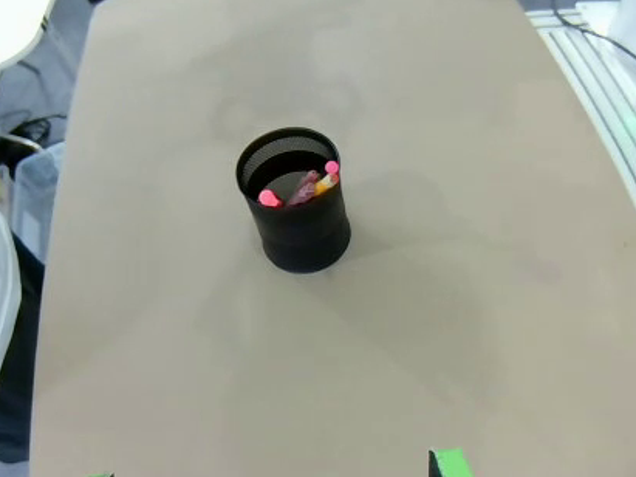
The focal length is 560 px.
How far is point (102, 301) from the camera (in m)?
0.533
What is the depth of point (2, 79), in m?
2.419
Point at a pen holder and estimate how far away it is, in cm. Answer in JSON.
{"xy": [296, 223], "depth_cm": 42.7}
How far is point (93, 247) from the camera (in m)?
0.564
